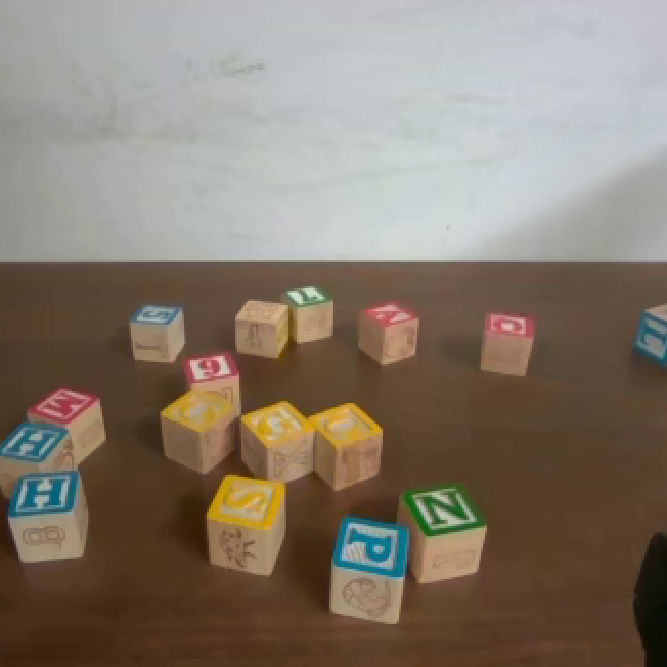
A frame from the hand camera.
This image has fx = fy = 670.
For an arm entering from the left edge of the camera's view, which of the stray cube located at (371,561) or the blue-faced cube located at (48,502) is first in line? The blue-faced cube
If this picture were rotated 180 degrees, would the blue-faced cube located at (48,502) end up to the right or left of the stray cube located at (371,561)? Right
